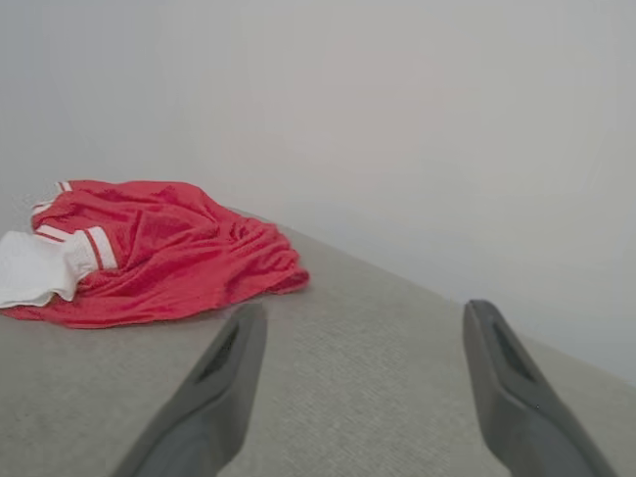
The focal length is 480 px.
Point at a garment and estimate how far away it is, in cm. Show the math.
Position in the image: (166, 259)
Edges: (30, 254), (296, 254)
Span in the image = 296 - 30 = 266 px
True span ≈ 21.8 cm
Depth = focal length * true span / span in the image = 480 * 21.8 / 266 = 39.3 cm
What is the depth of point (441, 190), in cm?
56.2
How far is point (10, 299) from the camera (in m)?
0.37
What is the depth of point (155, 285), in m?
0.39
